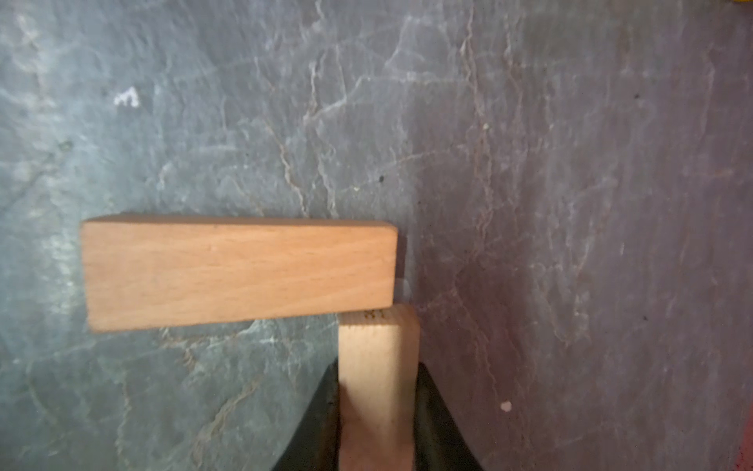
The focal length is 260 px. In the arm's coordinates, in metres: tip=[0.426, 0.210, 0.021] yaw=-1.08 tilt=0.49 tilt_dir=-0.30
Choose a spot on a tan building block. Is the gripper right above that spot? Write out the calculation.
Tan building block: pixel (377, 342)
Where the gripper would land: (374, 381)
Error right in the picture ≈ -0.003 m
Error up in the picture ≈ 0.020 m
Picture right, in the arm's axes = (cos(yaw), sin(yaw)) = (cos(-1.08), sin(-1.08)) = (0.471, -0.882)
Picture up, in the arm's axes = (-sin(yaw), cos(yaw)) = (0.882, 0.471)
Move = error right × picture right + error up × picture up = -0.003 × (0.471, -0.882) + 0.020 × (0.882, 0.471) = (0.016, 0.012) m
Target = tip + move = (0.426, 0.210) + (0.016, 0.012) = (0.442, 0.222) m
Length of the move = √(0.016² + 0.012²) = 0.02000 m
Lined up (within 0.02 m)? 0.02000 ≥ 0.02, so no
